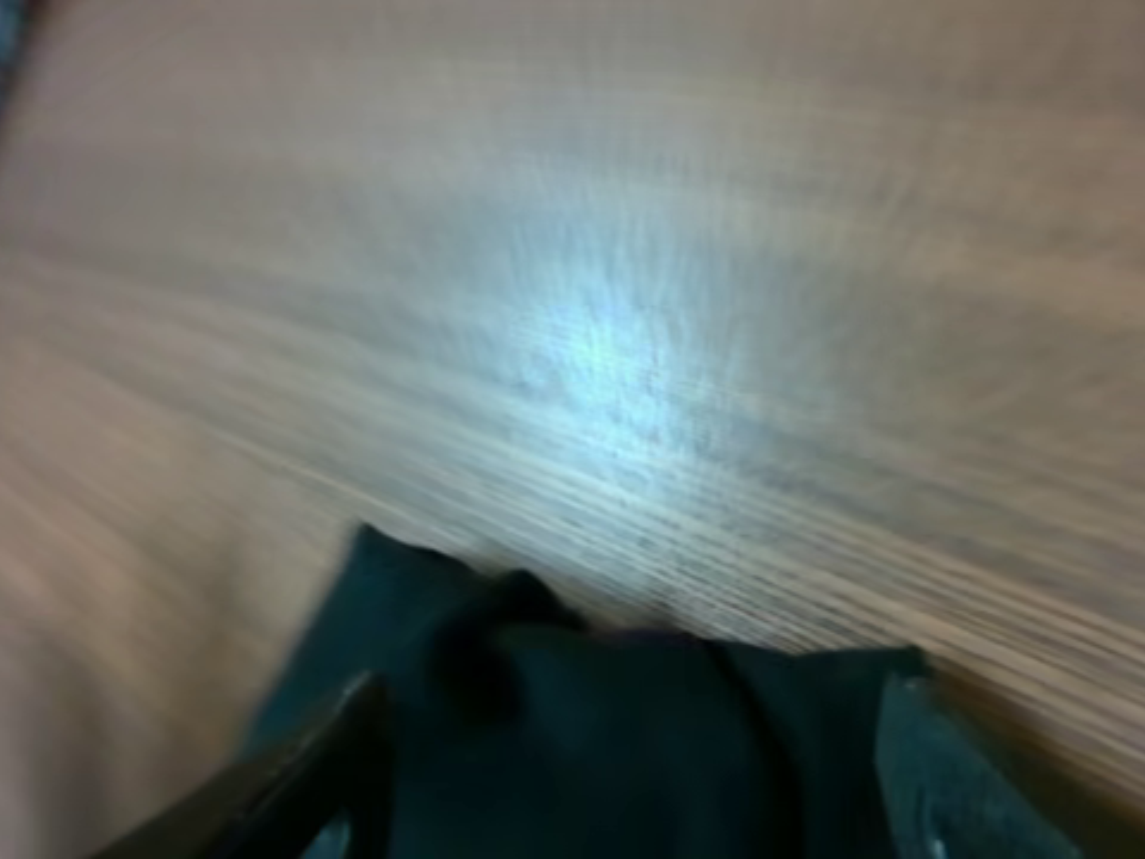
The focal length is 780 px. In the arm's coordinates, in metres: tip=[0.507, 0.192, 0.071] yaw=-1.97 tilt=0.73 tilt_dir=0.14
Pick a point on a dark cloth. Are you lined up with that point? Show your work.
Dark cloth: at (640, 748)
Where the gripper would land if it went straight down: (795, 659)
Gap right in the image ≈ -0.026 m
Gap up in the image ≈ -0.015 m
Image right, in the arm's axes = (cos(yaw), sin(yaw)) = (cos(-1.97), sin(-1.97)) = (-0.389, -0.921)
Image up, in the arm's axes = (-sin(yaw), cos(yaw)) = (0.921, -0.389)
Move = gap right × image right + gap up × image up = -0.026 × (-0.389, -0.921) + (-0.015) × (0.921, -0.389) = (-0.004, 0.030) m
New position = tip + move = (0.507, 0.192) + (-0.004, 0.030) = (0.503, 0.222) m
Length of the move = √((-0.004)² + 0.030²) = 0.030 m
Lined up (within 0.02 m)? 0.030 ≥ 0.02, so no
